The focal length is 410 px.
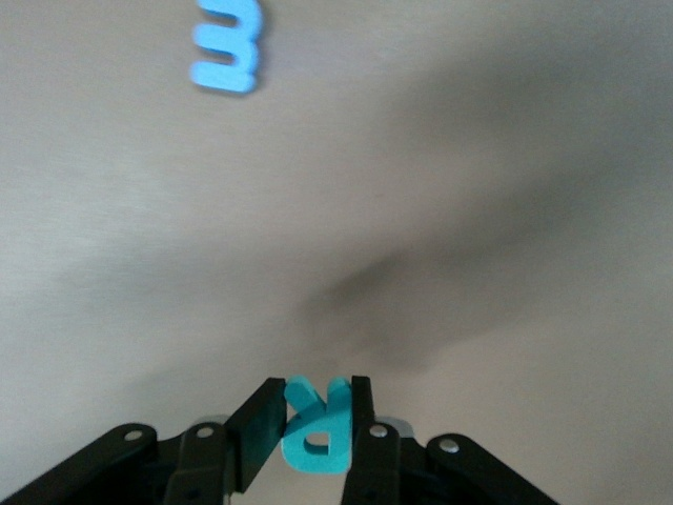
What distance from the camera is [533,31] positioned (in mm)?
168

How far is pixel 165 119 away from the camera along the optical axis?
6.78 inches

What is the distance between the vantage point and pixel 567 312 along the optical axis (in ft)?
0.65

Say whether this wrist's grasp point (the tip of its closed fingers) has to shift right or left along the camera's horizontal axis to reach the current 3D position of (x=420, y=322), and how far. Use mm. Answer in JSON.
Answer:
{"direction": "right", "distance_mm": 49}

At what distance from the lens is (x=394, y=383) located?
0.671 ft

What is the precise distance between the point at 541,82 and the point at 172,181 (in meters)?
0.17

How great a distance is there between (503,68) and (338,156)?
79 mm

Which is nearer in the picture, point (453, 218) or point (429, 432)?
point (453, 218)

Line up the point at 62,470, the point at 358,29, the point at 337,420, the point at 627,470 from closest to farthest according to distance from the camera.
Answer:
1. the point at 62,470
2. the point at 337,420
3. the point at 358,29
4. the point at 627,470

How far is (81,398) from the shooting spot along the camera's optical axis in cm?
20.3

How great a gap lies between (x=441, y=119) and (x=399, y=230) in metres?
0.05

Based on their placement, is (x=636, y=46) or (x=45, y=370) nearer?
(x=636, y=46)

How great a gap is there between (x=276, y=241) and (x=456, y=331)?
9.7 cm

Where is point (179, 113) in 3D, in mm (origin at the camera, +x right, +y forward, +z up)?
(-68, 172, 61)

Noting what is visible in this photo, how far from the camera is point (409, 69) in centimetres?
17.1

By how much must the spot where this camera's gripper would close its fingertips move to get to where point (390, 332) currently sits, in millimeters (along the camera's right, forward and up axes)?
(35, 34, 25)

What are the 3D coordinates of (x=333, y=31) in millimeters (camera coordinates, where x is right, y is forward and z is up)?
(-2, 166, 93)

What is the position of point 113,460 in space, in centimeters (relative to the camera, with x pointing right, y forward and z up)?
(-5.7, 10.1, -5.1)

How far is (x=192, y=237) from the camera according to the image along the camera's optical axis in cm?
18.5

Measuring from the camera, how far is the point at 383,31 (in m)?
0.17

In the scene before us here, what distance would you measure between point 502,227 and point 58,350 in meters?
0.22

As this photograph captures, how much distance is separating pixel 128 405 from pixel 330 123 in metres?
0.17

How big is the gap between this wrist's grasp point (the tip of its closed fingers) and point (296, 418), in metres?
0.02

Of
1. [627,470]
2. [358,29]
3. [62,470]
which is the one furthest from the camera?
[627,470]

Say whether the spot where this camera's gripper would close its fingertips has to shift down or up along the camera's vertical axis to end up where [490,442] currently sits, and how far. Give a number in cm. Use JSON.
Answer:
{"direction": "down", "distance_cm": 3.6}

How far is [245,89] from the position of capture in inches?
6.49

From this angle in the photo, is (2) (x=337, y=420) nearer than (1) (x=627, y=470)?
Yes
